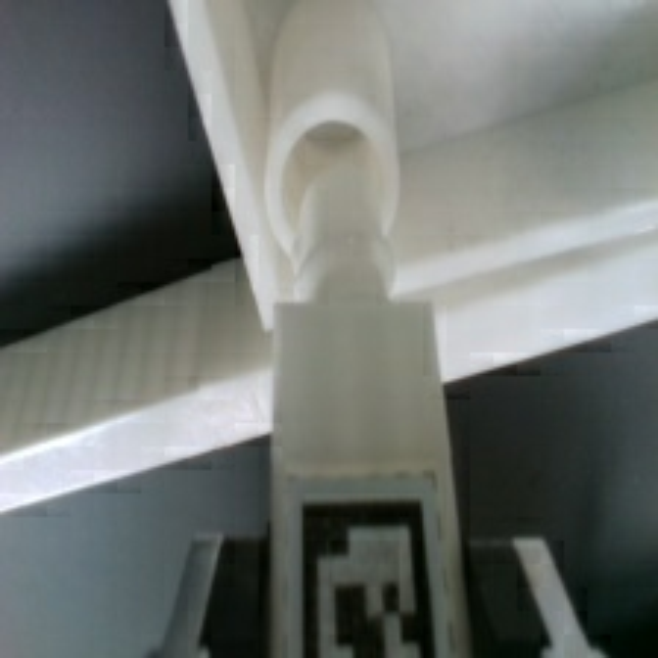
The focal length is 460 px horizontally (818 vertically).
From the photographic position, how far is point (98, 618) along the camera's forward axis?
317 mm

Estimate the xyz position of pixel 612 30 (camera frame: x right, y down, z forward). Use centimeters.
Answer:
(7.7, -4.6, 12.9)

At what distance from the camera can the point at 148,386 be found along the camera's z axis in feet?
0.513

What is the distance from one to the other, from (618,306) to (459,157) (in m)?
0.051

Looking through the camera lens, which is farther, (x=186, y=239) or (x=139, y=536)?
(x=139, y=536)

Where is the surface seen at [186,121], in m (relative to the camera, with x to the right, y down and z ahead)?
(-0.045, -0.035, 0.141)

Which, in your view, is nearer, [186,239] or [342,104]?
[342,104]

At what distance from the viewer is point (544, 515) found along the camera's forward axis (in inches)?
10.51

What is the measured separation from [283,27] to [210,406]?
7.3 cm

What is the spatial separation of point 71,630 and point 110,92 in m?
0.274

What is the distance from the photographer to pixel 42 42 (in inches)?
5.04

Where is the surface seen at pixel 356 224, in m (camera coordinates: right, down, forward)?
(0.005, -0.011, 0.092)

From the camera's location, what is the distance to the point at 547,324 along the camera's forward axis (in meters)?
0.138

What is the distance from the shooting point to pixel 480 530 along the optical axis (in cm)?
27.3

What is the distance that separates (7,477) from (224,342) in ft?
0.290

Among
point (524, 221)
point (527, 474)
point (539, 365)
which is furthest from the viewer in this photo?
point (527, 474)

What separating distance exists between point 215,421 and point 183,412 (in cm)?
1.1

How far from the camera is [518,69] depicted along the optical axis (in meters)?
0.133

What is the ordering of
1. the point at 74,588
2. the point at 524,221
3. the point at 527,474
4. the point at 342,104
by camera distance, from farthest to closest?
the point at 74,588 → the point at 527,474 → the point at 524,221 → the point at 342,104

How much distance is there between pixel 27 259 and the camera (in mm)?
164

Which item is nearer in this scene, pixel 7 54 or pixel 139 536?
pixel 7 54

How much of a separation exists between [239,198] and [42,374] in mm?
108

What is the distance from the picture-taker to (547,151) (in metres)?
0.134
